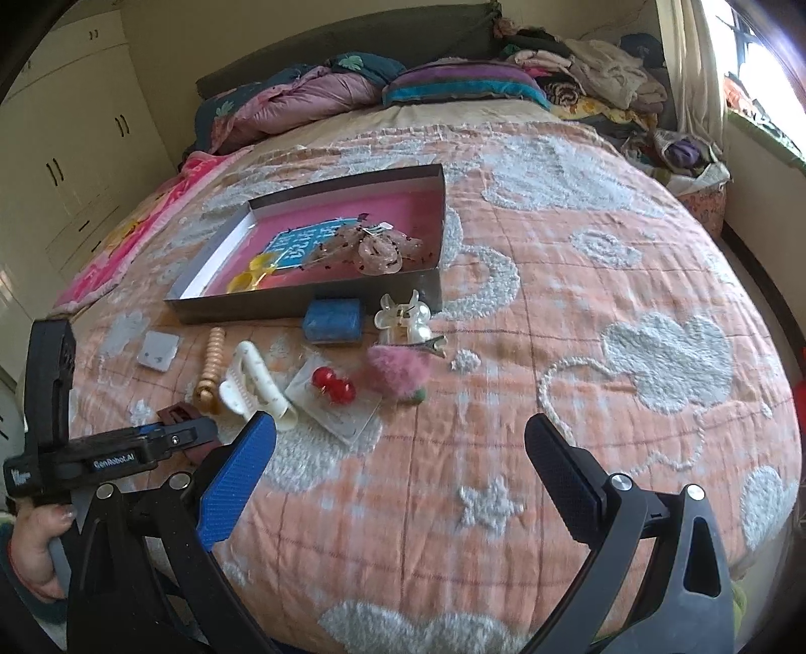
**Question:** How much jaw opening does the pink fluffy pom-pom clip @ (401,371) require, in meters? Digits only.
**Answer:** 0.039

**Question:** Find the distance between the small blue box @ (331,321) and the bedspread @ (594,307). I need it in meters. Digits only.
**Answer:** 0.204

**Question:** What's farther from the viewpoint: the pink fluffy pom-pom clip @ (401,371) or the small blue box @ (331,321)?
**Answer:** small blue box

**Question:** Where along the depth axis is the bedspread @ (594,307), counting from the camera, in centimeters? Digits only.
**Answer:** 20.9

